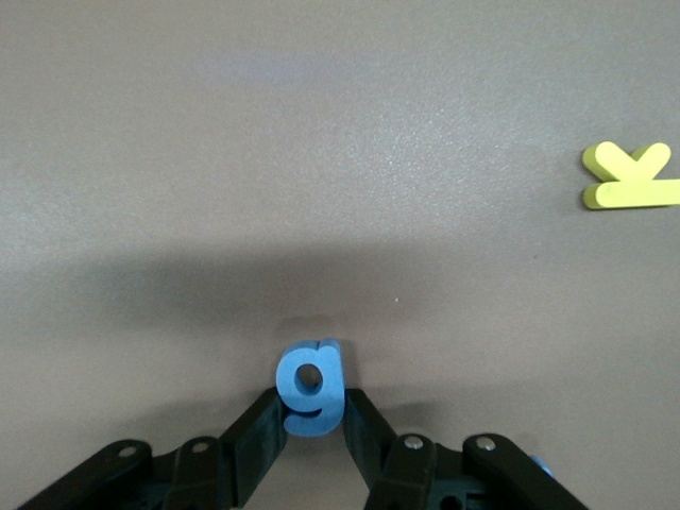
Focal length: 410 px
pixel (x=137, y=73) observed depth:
5.6 inches
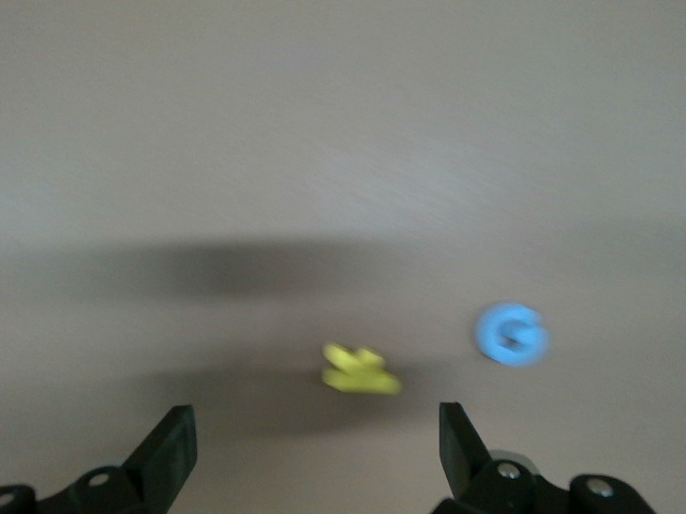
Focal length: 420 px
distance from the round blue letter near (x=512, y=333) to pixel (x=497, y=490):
5.3 inches
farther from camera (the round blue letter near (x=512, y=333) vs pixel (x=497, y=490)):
the round blue letter near (x=512, y=333)
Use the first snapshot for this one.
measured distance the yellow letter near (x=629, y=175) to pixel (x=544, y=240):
1.3 inches
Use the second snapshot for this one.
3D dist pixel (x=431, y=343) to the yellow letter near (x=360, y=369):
1.6 inches
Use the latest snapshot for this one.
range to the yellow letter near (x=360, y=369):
8.4 inches
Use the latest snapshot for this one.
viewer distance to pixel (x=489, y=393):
8.9 inches
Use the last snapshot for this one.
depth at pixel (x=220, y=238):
8.4 inches
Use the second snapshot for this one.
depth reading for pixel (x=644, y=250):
8.7 inches
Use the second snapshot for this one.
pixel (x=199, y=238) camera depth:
8.3 inches
